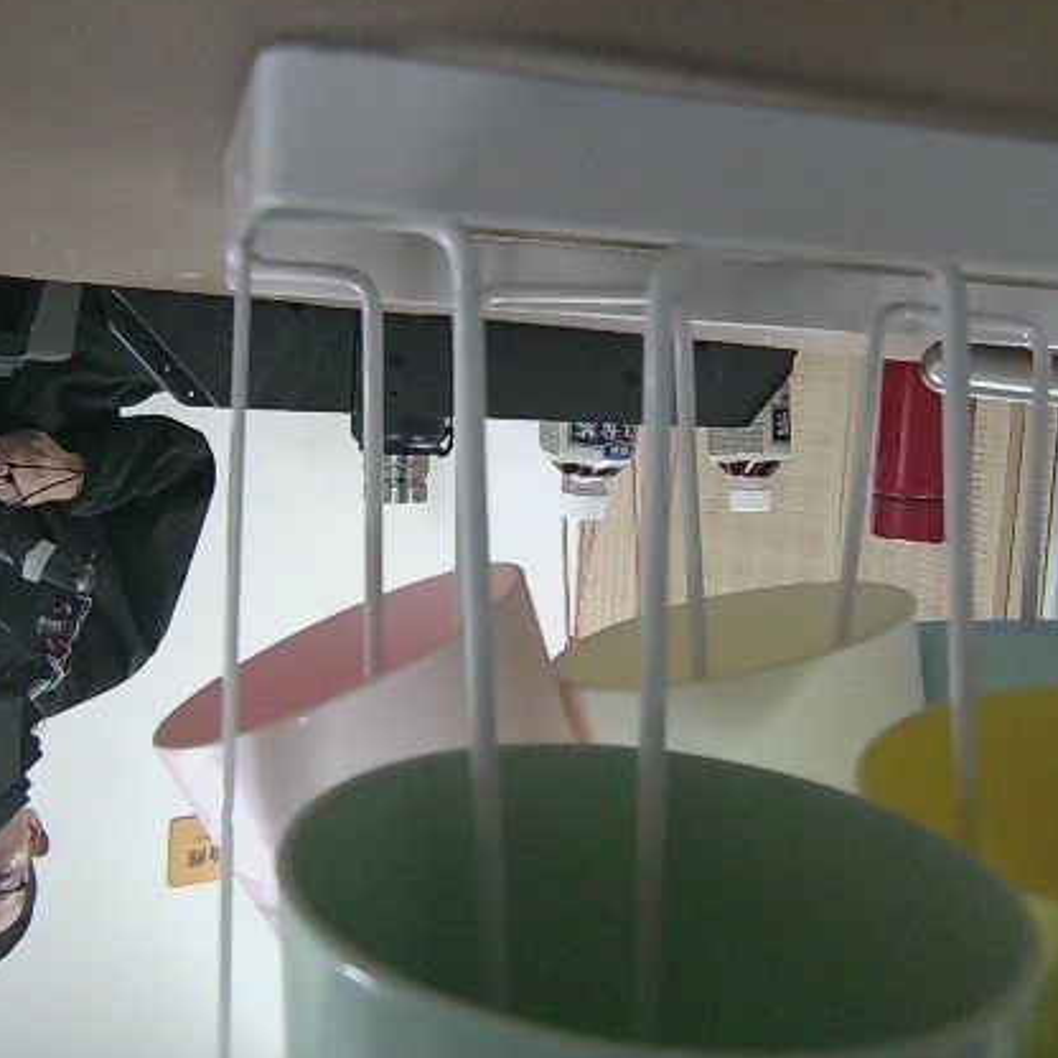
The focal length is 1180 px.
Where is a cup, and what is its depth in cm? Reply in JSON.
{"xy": [838, 944], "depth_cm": 14.6}
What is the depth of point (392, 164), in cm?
10.8
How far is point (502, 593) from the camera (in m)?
0.214
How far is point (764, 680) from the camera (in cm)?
21.0
